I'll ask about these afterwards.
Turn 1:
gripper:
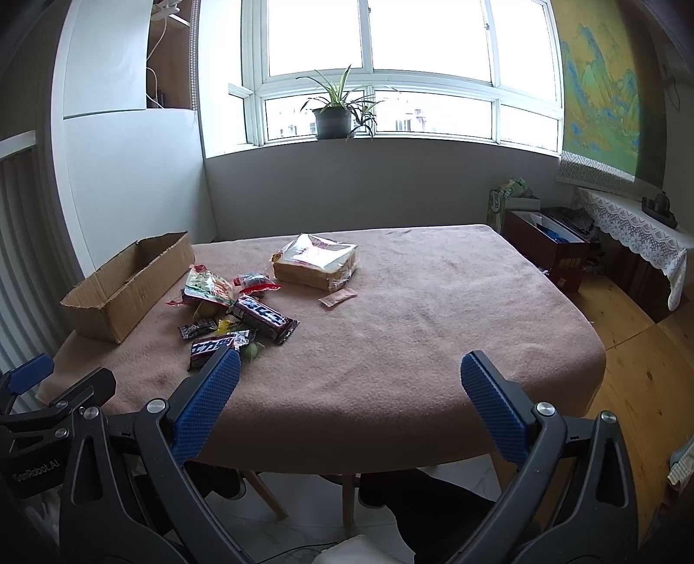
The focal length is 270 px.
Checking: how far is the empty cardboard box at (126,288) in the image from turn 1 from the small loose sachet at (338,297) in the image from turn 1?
0.298 m.
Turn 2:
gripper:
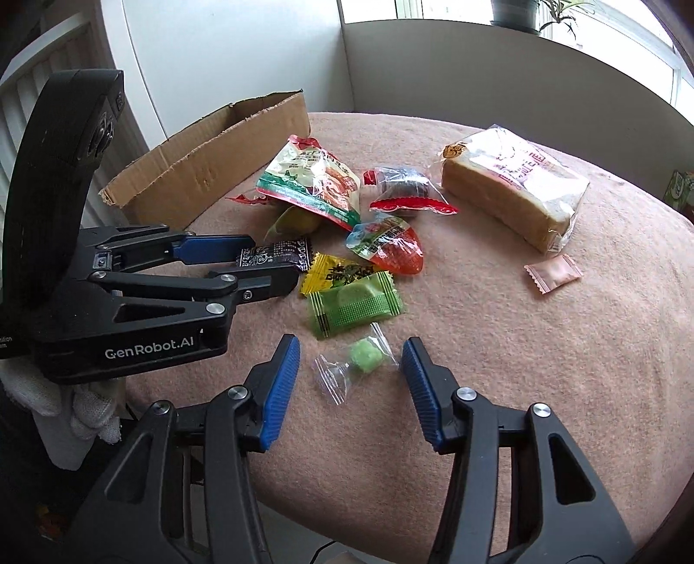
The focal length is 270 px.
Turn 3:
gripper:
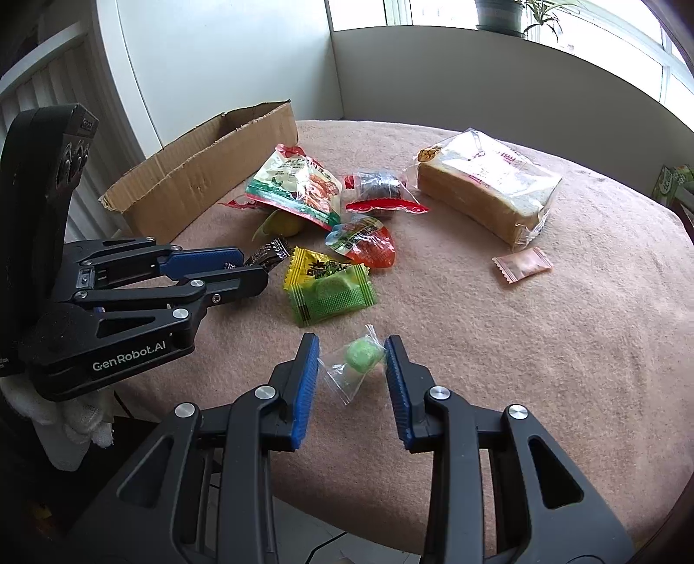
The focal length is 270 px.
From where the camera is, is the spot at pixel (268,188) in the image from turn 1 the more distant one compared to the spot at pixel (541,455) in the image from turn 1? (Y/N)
Y.
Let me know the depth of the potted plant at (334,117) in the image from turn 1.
0.810 m.
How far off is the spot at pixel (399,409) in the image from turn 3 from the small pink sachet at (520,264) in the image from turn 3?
0.131 m.
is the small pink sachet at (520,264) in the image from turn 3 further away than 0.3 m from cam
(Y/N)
N.
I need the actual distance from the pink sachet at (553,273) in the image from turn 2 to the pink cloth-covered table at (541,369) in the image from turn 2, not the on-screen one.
0.065 m.
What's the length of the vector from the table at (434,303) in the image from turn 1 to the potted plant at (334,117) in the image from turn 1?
0.775 m.
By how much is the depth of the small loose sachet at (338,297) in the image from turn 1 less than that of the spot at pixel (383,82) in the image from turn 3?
0.313 m.
